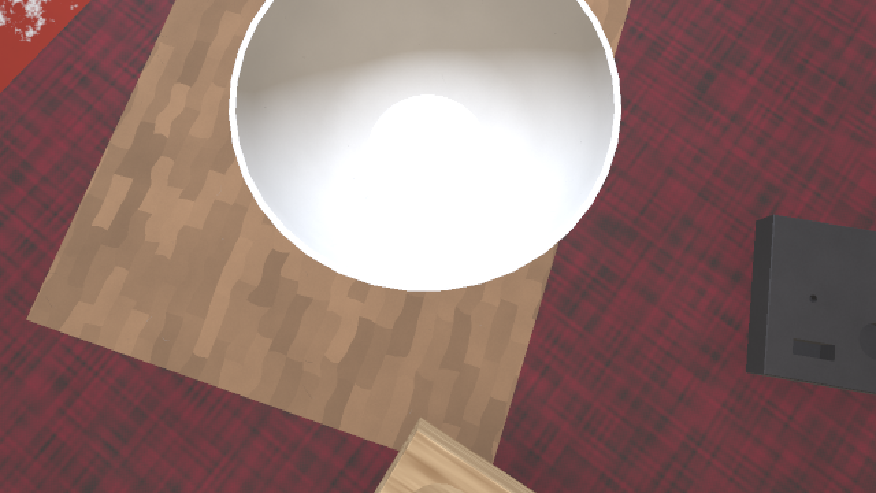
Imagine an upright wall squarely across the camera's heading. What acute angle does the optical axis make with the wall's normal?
Around 80°.

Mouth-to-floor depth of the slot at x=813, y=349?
Around 1.1 centimeters.

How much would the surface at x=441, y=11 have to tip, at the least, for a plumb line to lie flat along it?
Around 31°.

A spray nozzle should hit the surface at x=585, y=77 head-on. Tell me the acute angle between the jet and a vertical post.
Around 73°.

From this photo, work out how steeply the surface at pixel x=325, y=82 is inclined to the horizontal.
Around 51°.

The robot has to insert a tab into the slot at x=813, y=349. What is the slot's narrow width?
Around 0.8 centimeters.

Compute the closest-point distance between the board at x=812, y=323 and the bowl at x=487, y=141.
Around 11.4 centimeters.

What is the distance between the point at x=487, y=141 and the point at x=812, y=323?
Around 19.6 centimeters.

